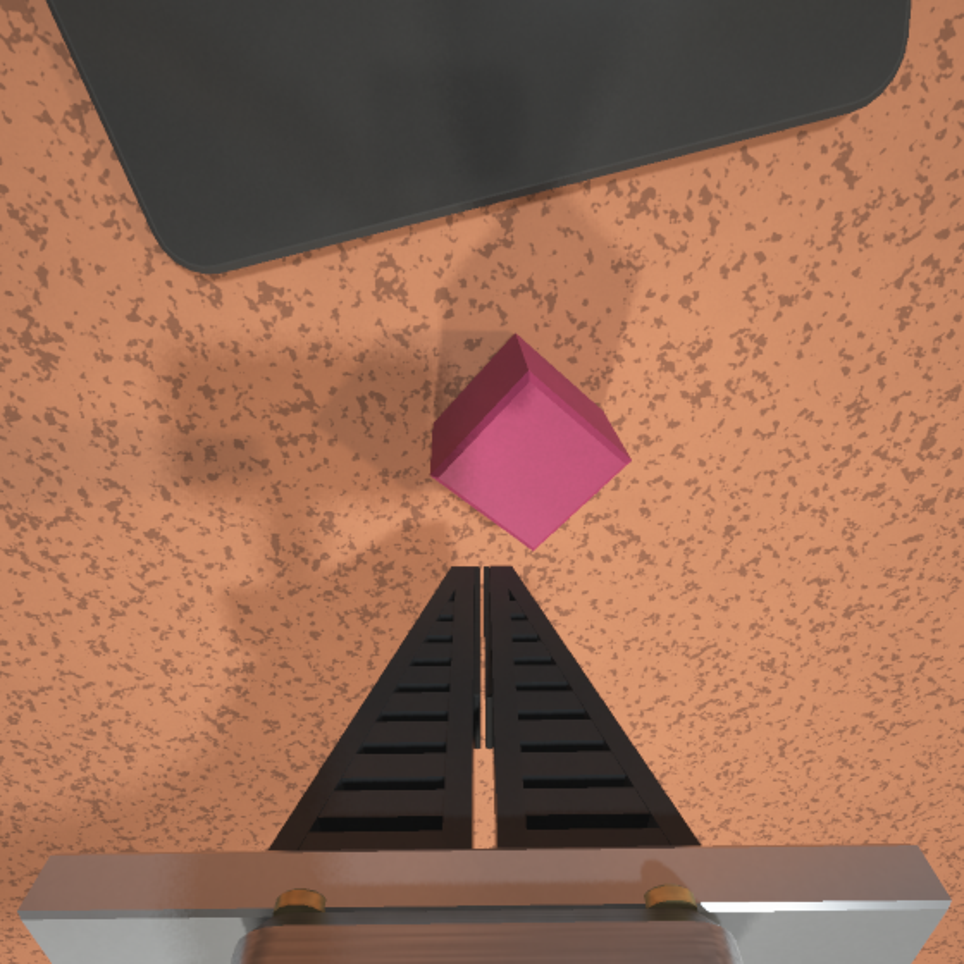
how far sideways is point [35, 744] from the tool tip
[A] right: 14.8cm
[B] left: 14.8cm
[B] left: 14.8cm
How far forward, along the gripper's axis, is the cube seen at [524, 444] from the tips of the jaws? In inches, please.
1.0in
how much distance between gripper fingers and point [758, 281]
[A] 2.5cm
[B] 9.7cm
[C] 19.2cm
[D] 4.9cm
[B] 9.7cm
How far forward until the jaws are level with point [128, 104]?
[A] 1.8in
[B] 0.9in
[A] 1.8in
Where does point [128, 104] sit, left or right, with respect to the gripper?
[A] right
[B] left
[B] left
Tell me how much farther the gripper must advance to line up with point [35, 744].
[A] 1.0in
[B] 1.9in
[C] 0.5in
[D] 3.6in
[B] 1.9in
